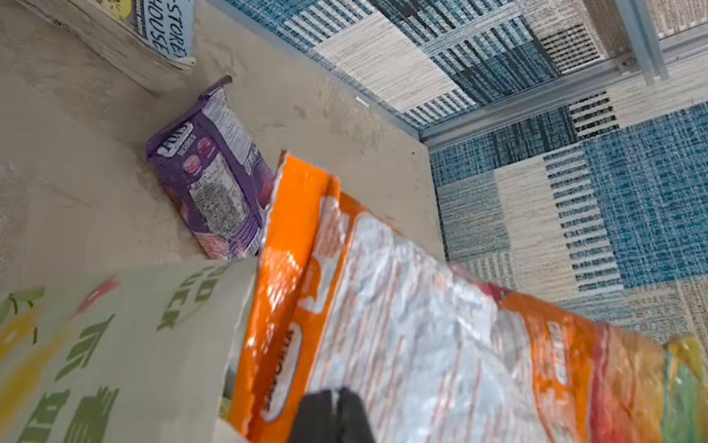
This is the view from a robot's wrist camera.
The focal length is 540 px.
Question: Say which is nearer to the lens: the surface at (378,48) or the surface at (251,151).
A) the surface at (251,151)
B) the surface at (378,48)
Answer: A)

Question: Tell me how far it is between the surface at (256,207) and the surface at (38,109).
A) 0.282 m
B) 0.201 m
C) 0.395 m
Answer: B)

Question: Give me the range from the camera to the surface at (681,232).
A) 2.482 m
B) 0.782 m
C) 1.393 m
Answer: B)

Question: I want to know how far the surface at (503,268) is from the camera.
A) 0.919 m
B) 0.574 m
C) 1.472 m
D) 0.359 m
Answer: A)

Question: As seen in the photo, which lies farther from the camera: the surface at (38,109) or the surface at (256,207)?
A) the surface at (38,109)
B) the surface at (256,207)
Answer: B)

